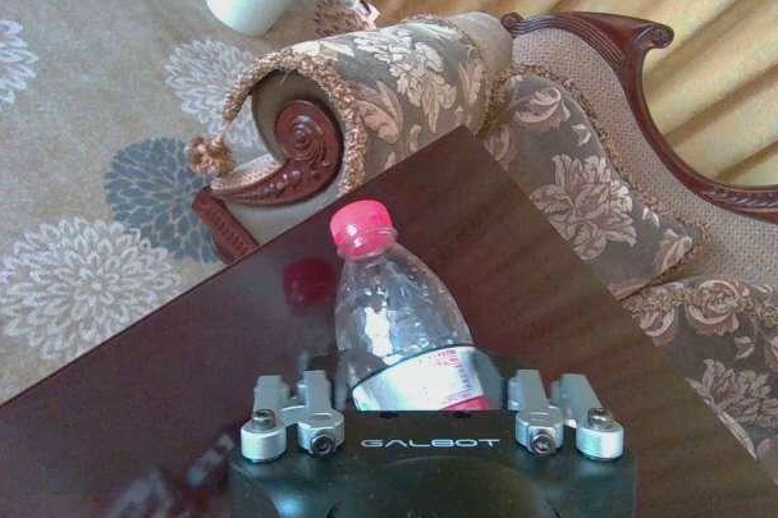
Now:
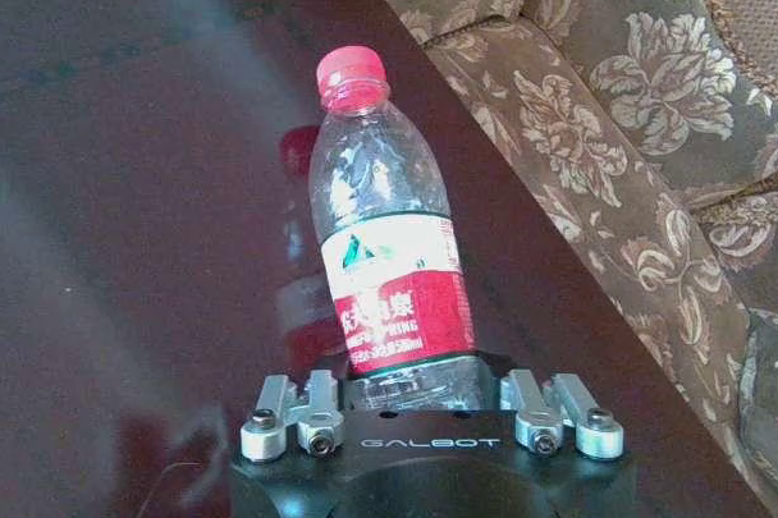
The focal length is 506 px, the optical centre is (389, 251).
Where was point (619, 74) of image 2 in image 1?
[551, 199]
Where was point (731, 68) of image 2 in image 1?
[627, 193]
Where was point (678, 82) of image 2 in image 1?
[594, 204]
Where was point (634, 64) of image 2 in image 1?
[561, 191]
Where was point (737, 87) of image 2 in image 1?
[634, 207]
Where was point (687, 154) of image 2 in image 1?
[607, 258]
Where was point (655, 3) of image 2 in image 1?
[572, 148]
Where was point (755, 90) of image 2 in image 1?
[646, 208]
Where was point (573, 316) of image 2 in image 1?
[681, 396]
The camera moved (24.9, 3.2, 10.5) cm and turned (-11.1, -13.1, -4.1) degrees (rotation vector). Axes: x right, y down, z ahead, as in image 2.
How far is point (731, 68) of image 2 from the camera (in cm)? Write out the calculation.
Match in image 1: (627, 193)
Lens distortion: small
Corrected for the turn = (627, 193) rotated by (11.1, 13.1, 4.1) degrees = (812, 98)
Parallax in x = 812 − 731 = 81 px
Pixels from centre = 812 − 389 = 423 px
Depth = (focal length × move right − pixels from centre × move ahead) / parallax = (506 × 24.9 − 423 × 10.5) / 81 = (12599.4 − 4441.5) / 81 = 8157.9 / 81 = 100.7 cm
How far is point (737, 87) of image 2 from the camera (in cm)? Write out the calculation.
Match in image 1: (634, 207)
Lens distortion: small
Corrected for the turn = (634, 207) rotated by (11.1, 13.1, 4.1) degrees = (818, 116)
Parallax in x = 818 − 737 = 81 px
Pixels from centre = 818 − 389 = 429 px
Depth = (focal length × move right − pixels from centre × move ahead) / parallax = (506 × 24.9 − 429 × 10.5) / 81 = (12599.4 − 4504.5) / 81 = 8094.9 / 81 = 99.9 cm
